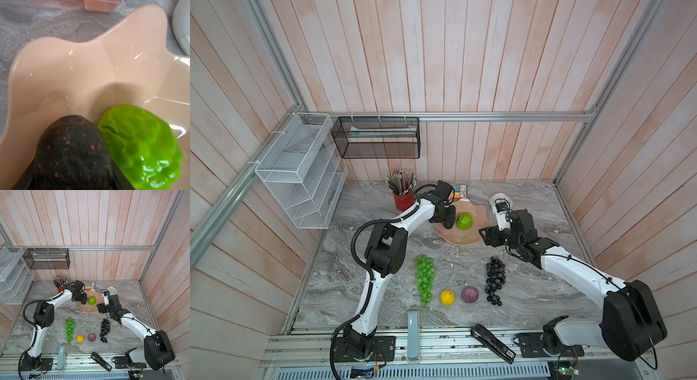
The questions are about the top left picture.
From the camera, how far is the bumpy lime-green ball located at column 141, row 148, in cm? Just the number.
9.5
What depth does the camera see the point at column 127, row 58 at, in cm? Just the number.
11.1
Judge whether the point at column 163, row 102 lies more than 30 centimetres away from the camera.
No.
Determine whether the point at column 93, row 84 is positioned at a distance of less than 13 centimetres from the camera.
Yes.
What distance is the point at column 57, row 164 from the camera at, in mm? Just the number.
55
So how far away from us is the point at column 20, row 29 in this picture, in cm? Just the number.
10.4
